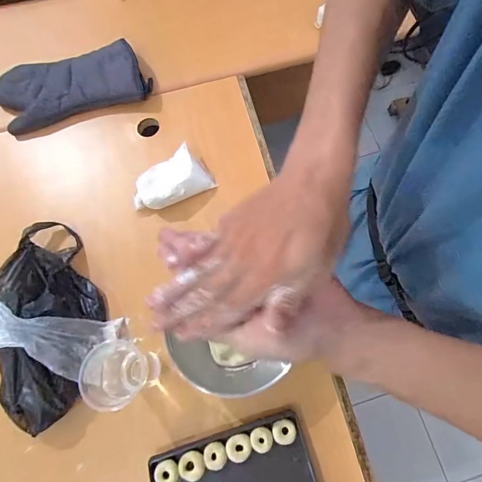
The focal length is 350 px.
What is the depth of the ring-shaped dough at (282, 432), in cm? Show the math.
Opposite edges: (284, 418), (284, 445)
Physical size ≈ 4.3 cm
Size in pixels = 445 - 418 = 27 px
Distance = focal length * physical size / size in pixels = 350 * 4.3 / 27 = 55.7 cm
